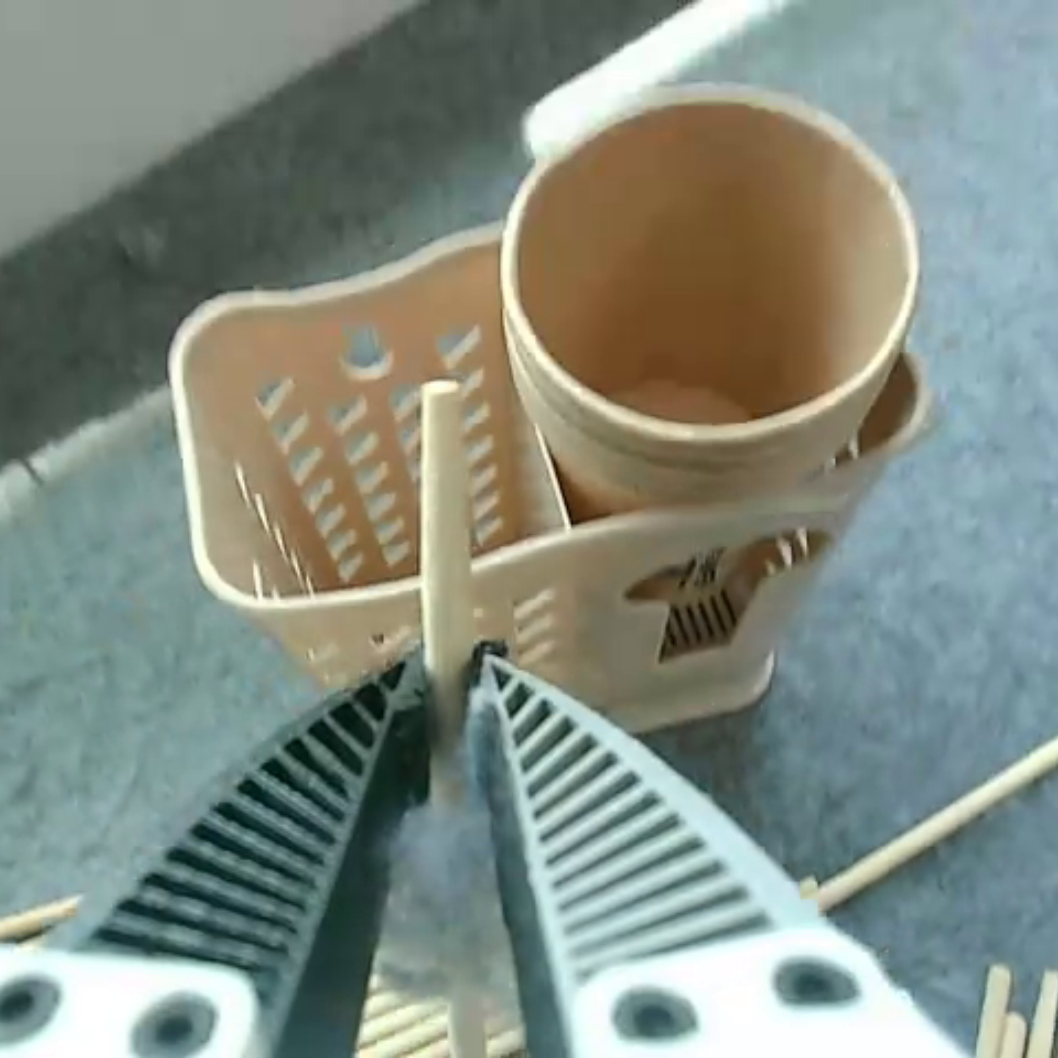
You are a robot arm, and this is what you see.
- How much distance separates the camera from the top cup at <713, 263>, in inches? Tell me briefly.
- About 8.7 in.
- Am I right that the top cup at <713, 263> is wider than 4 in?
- no
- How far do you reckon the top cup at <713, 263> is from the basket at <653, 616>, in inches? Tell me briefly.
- I'd say 3.3 in.
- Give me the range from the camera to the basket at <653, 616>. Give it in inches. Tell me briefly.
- I'd say 9.5 in.
